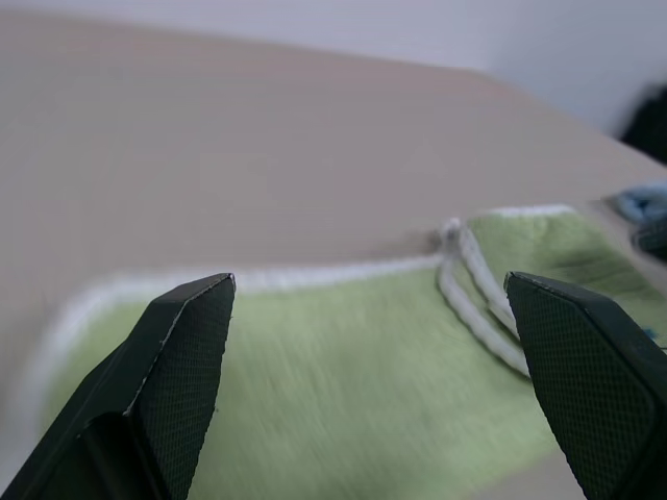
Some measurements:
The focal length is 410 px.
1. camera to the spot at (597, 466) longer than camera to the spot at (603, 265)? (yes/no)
no
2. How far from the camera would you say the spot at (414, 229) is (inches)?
10.6 inches
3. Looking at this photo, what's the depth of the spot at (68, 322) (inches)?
6.2 inches
